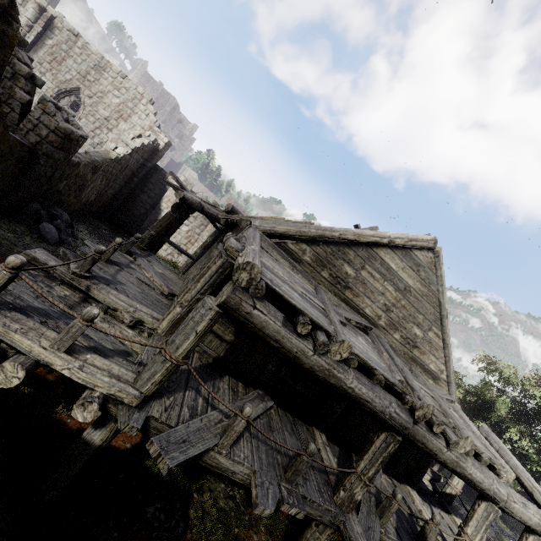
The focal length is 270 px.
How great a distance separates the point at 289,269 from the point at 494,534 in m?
25.4

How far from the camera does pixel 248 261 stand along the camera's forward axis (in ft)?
13.7

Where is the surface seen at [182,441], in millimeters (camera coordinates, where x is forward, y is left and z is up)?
(3943, 1288, -2495)

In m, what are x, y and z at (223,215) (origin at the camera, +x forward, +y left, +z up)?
(6.60, 1.14, 1.35)

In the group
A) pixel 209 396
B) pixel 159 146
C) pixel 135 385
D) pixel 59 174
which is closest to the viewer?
pixel 135 385

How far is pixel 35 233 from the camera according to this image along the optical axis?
11.2 m

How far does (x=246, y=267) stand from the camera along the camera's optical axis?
165 inches

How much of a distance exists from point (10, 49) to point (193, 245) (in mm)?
17015

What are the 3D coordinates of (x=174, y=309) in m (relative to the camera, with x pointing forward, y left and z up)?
(5.95, 2.11, -0.86)

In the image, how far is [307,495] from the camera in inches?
194

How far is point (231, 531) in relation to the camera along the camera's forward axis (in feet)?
18.6

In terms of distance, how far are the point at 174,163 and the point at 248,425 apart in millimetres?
84589

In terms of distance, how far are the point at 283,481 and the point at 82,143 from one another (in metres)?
14.1

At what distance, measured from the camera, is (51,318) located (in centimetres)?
434

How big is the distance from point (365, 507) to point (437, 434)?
222cm

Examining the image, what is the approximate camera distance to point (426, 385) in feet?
24.2

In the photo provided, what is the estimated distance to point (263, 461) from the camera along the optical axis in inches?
191

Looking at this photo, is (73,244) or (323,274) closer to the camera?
(323,274)

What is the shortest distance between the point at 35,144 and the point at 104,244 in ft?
21.0

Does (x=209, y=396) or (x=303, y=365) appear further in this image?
(x=209, y=396)

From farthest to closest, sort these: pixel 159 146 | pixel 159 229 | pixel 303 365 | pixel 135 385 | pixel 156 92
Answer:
pixel 156 92 > pixel 159 146 > pixel 159 229 > pixel 303 365 > pixel 135 385

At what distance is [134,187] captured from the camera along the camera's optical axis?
2070 cm

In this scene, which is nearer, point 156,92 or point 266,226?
point 266,226
